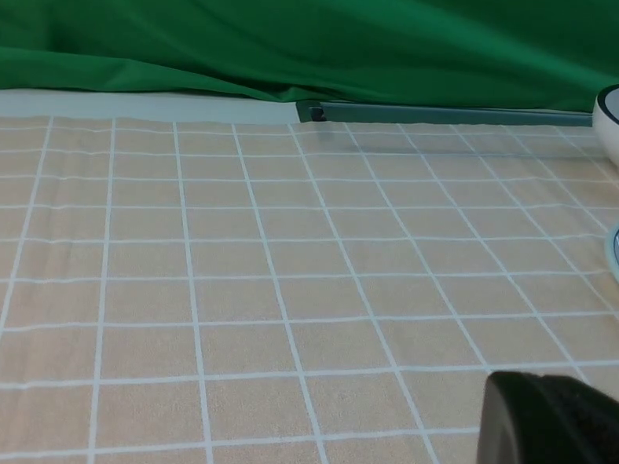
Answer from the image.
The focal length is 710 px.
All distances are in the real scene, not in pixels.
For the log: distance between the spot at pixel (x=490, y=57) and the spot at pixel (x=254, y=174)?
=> 0.277 metres
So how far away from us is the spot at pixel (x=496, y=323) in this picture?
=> 0.392 metres
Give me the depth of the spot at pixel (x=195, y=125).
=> 0.564 metres
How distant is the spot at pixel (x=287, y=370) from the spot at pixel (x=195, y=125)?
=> 0.285 metres
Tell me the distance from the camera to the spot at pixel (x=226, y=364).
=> 0.335 metres
